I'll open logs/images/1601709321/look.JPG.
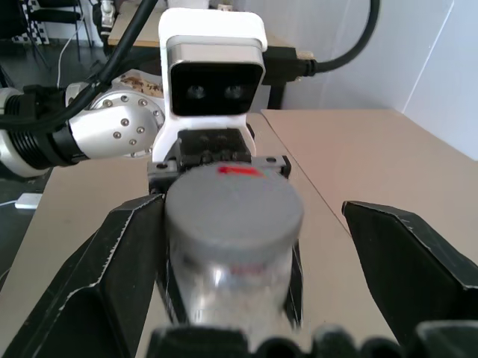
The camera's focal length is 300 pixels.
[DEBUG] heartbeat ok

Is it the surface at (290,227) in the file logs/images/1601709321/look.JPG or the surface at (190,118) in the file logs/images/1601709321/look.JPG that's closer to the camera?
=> The surface at (290,227) in the file logs/images/1601709321/look.JPG is closer.
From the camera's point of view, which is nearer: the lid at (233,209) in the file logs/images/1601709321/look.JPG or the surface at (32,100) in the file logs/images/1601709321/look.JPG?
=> The lid at (233,209) in the file logs/images/1601709321/look.JPG.
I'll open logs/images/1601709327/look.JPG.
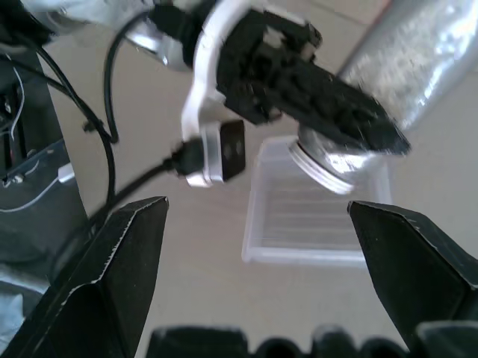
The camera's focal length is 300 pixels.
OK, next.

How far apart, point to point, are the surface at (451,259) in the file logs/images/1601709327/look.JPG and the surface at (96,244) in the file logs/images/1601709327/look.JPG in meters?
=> It comes to 0.078 m.
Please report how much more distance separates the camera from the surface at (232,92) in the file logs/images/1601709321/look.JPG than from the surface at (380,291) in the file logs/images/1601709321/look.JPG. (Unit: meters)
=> 0.059 m behind.
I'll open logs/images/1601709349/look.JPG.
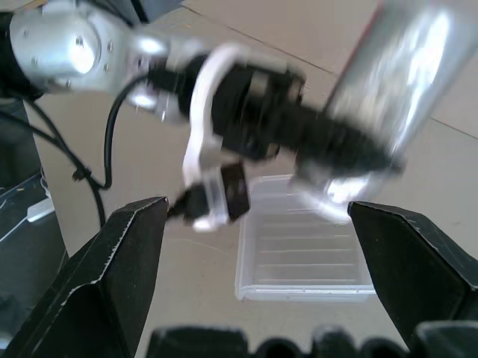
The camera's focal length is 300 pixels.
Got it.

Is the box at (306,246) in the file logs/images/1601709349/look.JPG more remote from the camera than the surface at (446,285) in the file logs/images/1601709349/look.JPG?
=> yes
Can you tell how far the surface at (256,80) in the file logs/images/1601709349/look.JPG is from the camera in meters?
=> 0.168 m.
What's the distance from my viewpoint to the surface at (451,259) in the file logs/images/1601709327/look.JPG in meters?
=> The camera is 0.062 m from the surface at (451,259) in the file logs/images/1601709327/look.JPG.
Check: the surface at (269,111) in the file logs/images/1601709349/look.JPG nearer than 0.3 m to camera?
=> yes
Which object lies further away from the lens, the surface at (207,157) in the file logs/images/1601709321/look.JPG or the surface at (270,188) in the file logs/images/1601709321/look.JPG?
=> The surface at (207,157) in the file logs/images/1601709321/look.JPG is more distant.
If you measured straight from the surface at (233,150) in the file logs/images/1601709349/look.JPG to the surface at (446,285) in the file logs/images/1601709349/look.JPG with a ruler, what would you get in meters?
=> Close to 0.135 m.
